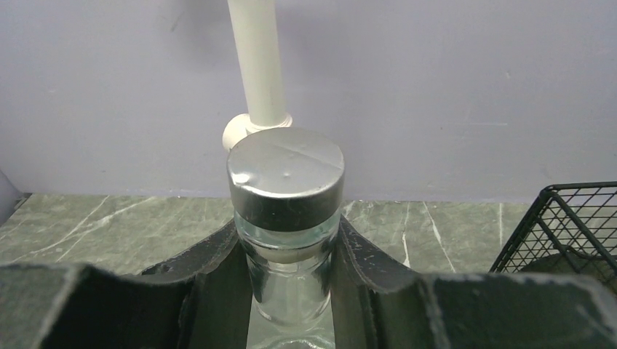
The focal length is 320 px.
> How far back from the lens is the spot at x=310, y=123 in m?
Maybe 0.339 m.
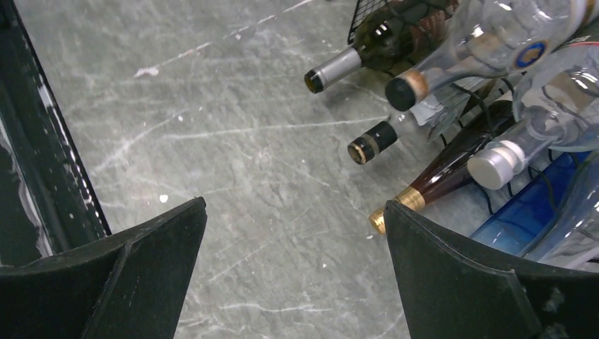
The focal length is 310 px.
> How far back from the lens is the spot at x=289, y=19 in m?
Maybe 0.445 m.
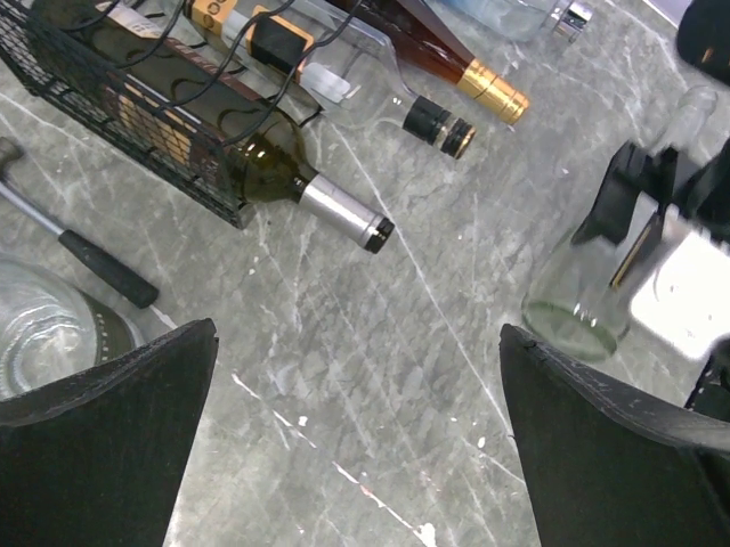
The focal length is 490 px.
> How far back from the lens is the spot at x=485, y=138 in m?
Maybe 0.464 m.
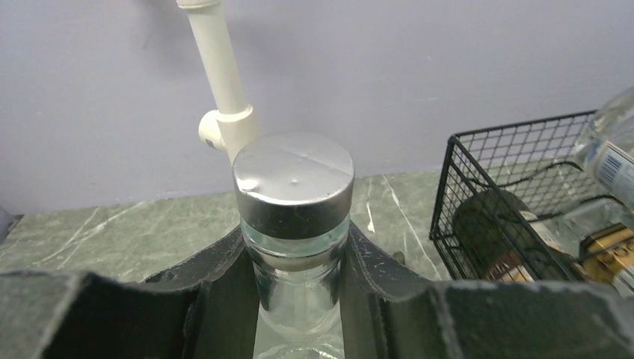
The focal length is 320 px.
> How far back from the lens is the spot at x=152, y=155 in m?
Maybe 0.431 m.
